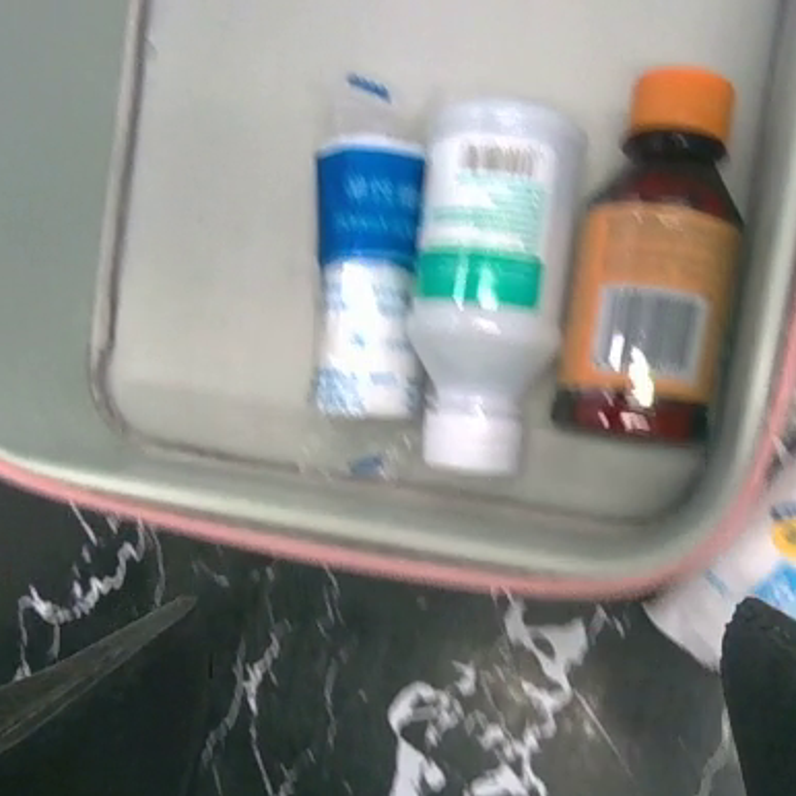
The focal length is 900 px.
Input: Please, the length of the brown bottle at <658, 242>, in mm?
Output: ~99 millimeters
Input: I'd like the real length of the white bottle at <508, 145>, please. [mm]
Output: ~101 millimeters
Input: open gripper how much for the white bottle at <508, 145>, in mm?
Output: ~40 millimeters
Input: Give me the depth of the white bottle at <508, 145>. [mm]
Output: ~238 millimeters
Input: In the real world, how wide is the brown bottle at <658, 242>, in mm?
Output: ~42 millimeters
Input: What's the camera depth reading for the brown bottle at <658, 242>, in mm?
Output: ~233 millimeters
